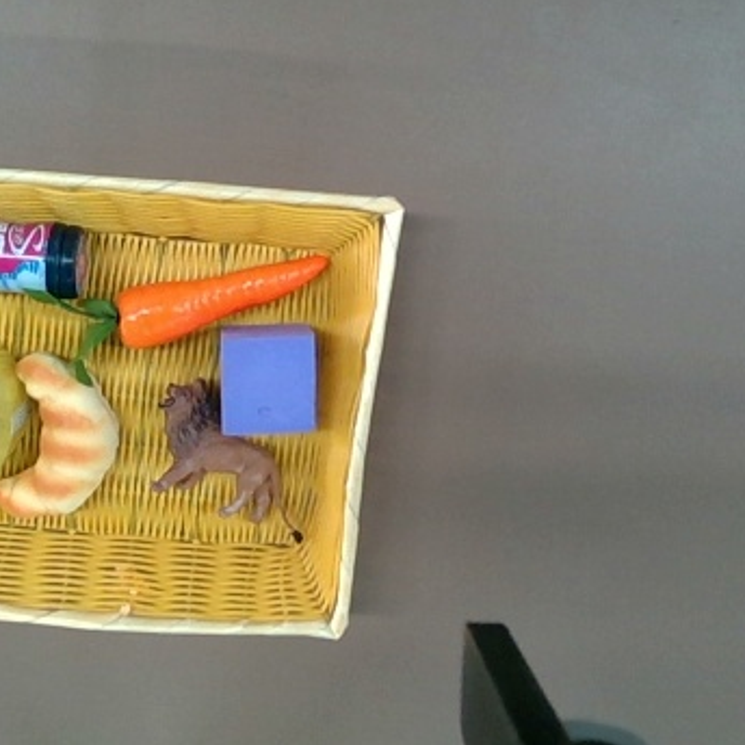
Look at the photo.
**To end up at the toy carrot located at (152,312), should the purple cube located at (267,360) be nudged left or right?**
left

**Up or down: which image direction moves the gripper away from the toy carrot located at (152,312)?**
down

